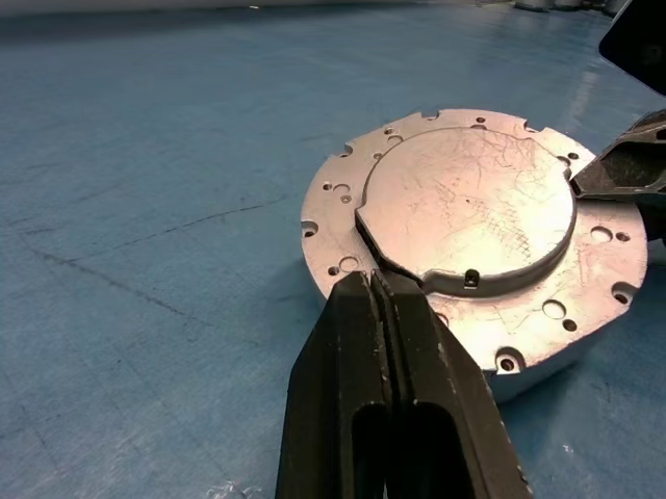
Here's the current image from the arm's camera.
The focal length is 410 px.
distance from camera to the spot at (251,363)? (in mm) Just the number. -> 122
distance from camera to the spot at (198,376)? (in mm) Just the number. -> 117
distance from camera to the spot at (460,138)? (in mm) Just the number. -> 137
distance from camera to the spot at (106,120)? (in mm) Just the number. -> 252
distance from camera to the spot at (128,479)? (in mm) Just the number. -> 95
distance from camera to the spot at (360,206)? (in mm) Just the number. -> 125
